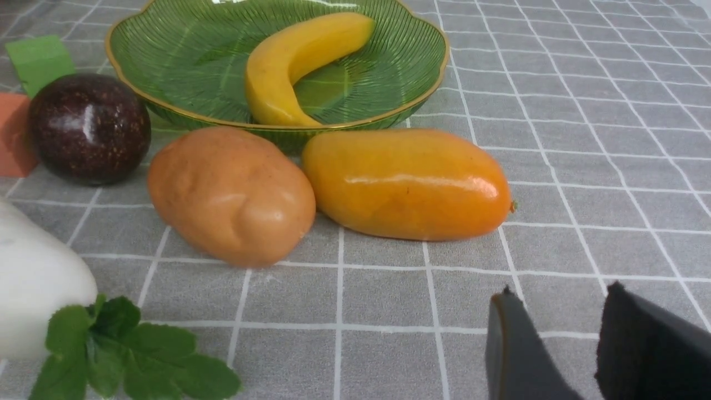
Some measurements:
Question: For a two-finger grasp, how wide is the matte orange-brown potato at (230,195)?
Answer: Around 8.5 centimetres across.

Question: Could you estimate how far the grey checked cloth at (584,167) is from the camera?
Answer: The depth is 35.6 centimetres.

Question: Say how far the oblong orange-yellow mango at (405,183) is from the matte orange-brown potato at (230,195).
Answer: My estimate is 8.9 centimetres.

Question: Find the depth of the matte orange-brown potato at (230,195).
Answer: About 23.4 centimetres.

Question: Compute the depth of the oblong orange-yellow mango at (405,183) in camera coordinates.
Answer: The oblong orange-yellow mango at (405,183) sits about 26.3 centimetres away.

